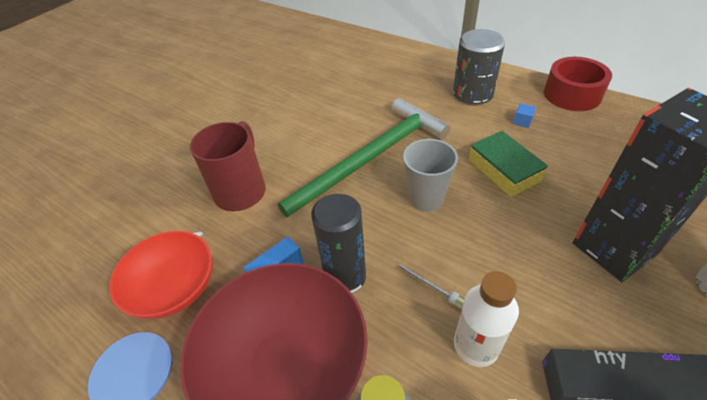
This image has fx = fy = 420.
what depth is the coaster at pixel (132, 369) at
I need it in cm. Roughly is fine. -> 47 cm
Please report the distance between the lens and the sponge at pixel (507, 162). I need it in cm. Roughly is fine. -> 61 cm
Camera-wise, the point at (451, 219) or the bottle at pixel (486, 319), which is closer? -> The bottle at pixel (486, 319)
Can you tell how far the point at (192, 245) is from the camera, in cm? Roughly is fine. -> 56 cm
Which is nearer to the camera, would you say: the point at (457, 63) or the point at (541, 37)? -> The point at (457, 63)
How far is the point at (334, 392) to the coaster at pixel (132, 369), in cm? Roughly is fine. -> 23 cm
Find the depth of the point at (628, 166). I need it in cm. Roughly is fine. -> 44 cm
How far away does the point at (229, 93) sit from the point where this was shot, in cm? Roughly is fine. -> 83 cm
